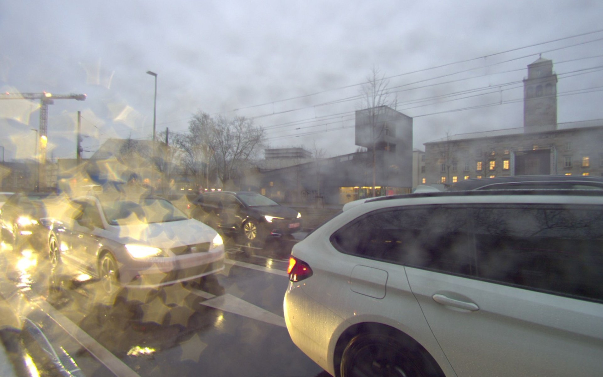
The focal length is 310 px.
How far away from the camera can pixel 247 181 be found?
62.4m

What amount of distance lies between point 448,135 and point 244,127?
64.4 meters

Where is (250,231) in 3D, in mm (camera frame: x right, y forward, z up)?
(-1349, 9191, -1252)

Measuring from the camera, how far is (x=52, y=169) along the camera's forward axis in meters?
36.4

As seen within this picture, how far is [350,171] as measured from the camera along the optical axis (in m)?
46.3

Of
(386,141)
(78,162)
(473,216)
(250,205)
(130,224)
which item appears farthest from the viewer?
(386,141)

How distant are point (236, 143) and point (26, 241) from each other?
7009 centimetres

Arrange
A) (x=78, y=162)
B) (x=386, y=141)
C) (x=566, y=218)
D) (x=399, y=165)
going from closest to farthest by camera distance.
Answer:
1. (x=566, y=218)
2. (x=78, y=162)
3. (x=386, y=141)
4. (x=399, y=165)

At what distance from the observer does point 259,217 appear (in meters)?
9.09

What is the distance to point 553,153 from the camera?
43244 mm

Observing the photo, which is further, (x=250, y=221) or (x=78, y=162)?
(x=78, y=162)

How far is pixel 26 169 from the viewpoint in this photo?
43.1 meters

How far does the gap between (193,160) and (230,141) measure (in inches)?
385

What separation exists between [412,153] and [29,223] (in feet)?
159

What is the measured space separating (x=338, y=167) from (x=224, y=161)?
124ft

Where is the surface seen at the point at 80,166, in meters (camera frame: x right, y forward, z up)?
(-20.76, 30.08, 1.94)

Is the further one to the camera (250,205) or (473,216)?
(250,205)

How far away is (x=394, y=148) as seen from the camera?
45244 millimetres

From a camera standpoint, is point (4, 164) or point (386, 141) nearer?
point (386, 141)

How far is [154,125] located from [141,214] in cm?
1546

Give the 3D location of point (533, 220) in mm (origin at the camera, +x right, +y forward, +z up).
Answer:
(1260, 1667, -170)

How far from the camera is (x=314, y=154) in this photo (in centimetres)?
2617

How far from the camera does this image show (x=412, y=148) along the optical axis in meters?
49.5
